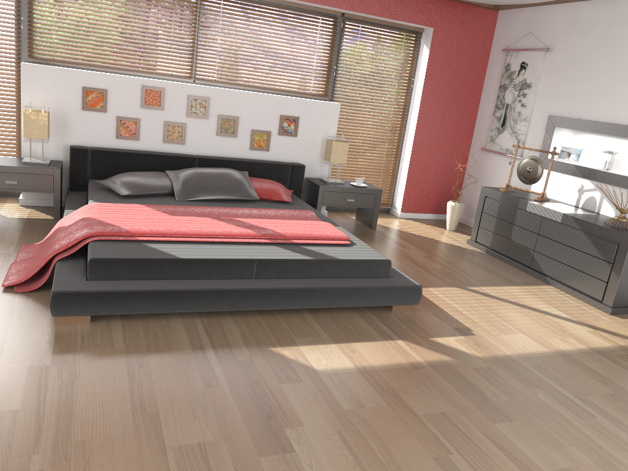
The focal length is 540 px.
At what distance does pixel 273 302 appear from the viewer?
3.16 m

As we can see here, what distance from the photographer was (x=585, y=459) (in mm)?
2253

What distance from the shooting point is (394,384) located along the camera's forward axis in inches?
104

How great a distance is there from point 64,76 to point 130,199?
1.32m

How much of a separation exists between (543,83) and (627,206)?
158cm

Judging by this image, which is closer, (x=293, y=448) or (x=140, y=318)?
(x=293, y=448)

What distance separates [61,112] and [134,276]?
243 centimetres

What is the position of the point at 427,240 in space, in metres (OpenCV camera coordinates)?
(1.15, 0.05, 5.48)

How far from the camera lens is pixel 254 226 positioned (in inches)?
147

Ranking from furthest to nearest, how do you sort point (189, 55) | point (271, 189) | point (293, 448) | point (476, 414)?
point (189, 55)
point (271, 189)
point (476, 414)
point (293, 448)

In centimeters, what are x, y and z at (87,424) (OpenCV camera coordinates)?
(-85, 71, 204)

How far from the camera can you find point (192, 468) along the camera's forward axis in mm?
1896

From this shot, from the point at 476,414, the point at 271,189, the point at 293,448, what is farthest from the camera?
the point at 271,189

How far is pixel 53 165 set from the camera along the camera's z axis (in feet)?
14.8

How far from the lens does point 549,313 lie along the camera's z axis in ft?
12.8

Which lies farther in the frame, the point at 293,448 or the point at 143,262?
the point at 143,262

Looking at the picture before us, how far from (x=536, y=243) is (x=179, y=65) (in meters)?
3.64

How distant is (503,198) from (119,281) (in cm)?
364

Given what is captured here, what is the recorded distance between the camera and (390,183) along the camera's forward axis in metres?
6.43

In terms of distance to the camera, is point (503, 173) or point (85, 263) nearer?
point (85, 263)

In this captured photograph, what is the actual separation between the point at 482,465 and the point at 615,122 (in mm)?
3710

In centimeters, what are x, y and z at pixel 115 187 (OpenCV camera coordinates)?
(-156, -38, 427)

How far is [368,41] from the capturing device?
5.84 metres
